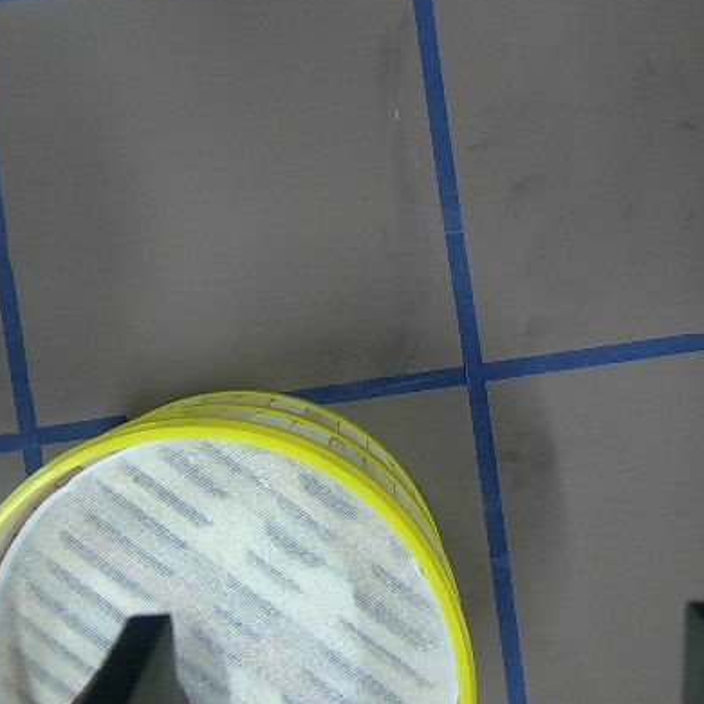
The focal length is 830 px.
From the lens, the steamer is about 37cm away.
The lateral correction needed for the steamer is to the left.
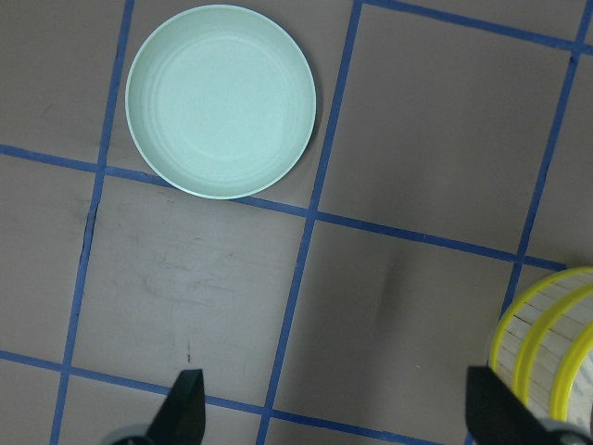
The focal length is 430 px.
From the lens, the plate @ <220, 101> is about 47cm away.
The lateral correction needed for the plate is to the left.
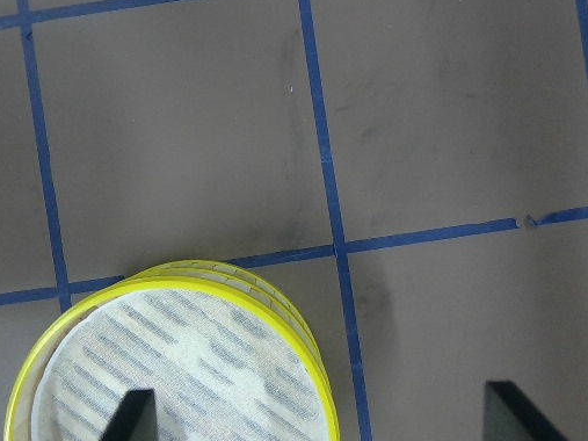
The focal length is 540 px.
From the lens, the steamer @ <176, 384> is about 38cm away.
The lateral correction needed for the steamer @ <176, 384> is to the left.
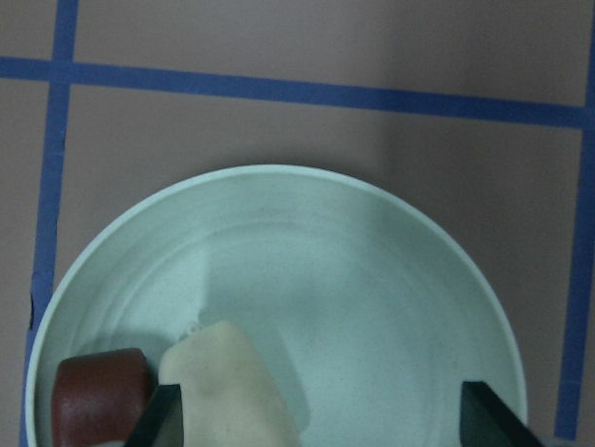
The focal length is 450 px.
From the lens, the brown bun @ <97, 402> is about 17cm away.
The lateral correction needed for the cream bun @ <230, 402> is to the left.
